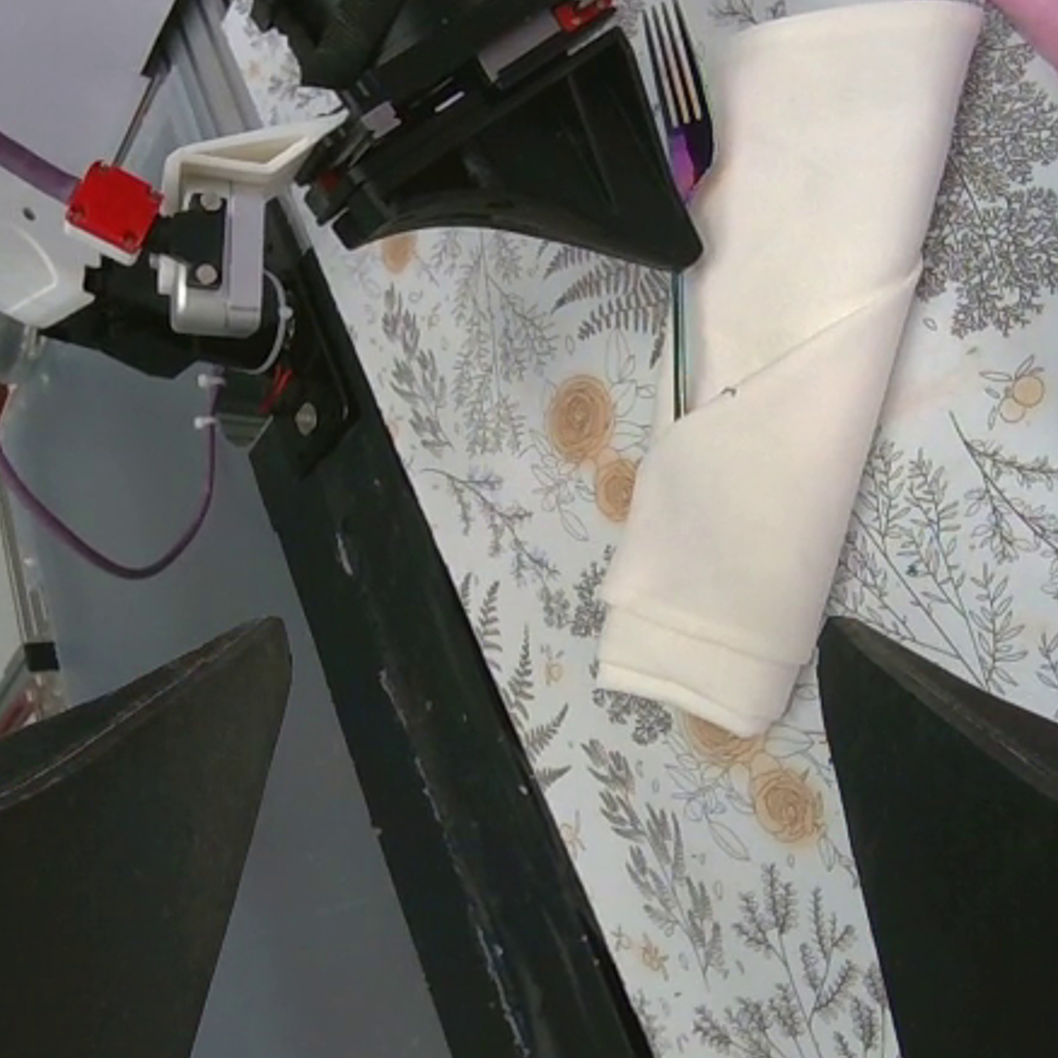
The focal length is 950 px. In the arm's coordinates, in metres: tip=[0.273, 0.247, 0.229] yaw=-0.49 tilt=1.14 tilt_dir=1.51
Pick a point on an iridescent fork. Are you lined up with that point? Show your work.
Iridescent fork: pixel (679, 80)
Spot straight below the gripper: (998, 628)
Gap right in the picture ≈ -0.077 m
Gap up in the picture ≈ 0.190 m
Picture right, in the arm's axes = (cos(yaw), sin(yaw)) = (cos(-0.49), sin(-0.49)) = (0.882, -0.471)
Picture up, in the arm's axes = (-sin(yaw), cos(yaw)) = (0.471, 0.882)
Move = gap right * picture right + gap up * picture up = -0.077 * (0.882, -0.471) + 0.190 * (0.471, 0.882) = (0.022, 0.204) m
Goal = tip + move = (0.273, 0.247) + (0.022, 0.204) = (0.295, 0.451) m
Length of the move = sqrt(0.022^2 + 0.204^2) = 0.205 m
Lined up (within 0.02 m)? 0.205 >= 0.02, so no
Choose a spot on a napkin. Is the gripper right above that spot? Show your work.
Napkin: pixel (834, 100)
Spot straight below the gripper: (998, 628)
Gap right in the picture ≈ -0.029 m
Gap up in the picture ≈ 0.174 m
Picture right, in the arm's axes = (cos(yaw), sin(yaw)) = (cos(-0.49), sin(-0.49)) = (0.882, -0.471)
Picture up, in the arm's axes = (-sin(yaw), cos(yaw)) = (0.471, 0.882)
Move = gap right * picture right + gap up * picture up = -0.029 * (0.882, -0.471) + 0.174 * (0.471, 0.882) = (0.056, 0.167) m
Goal = tip + move = (0.273, 0.247) + (0.056, 0.167) = (0.329, 0.414) m
Length of the move = sqrt(0.056^2 + 0.167^2) = 0.176 m
Lined up (within 0.02 m)? 0.176 >= 0.02, so no
